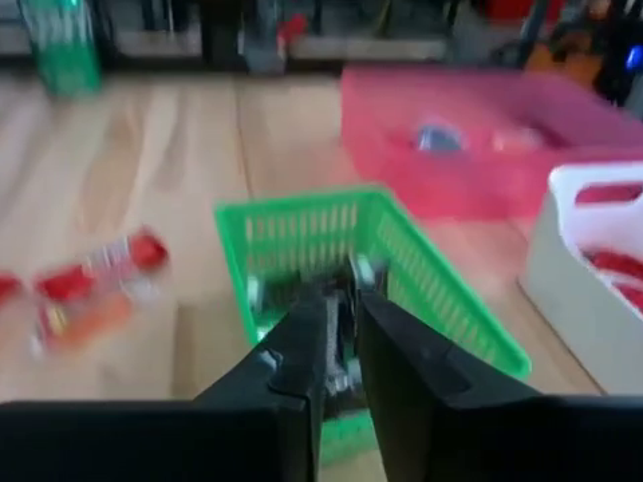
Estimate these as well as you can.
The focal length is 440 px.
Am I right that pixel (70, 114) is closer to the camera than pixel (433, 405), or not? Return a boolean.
False
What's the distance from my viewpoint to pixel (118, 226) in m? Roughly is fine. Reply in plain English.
The z-distance from the camera to pixel (118, 226) is 0.32 m.
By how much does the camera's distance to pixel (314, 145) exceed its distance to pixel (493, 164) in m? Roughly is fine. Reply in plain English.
Along the optical axis, pixel (314, 145) is offset behind pixel (493, 164) by 0.12 m.
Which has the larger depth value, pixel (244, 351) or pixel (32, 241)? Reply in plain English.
Of pixel (244, 351) and pixel (32, 241), the one sitting further away is pixel (32, 241).
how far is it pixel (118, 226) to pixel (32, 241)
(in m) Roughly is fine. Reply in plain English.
The estimated distance from pixel (32, 241) to pixel (118, 226) is 0.06 m.
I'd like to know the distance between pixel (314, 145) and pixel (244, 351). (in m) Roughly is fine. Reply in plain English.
A straight line from pixel (314, 145) to pixel (244, 351) would be 0.27 m long.
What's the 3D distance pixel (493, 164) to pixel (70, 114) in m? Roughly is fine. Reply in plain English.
The straight-line distance between pixel (493, 164) and pixel (70, 114) is 0.43 m.
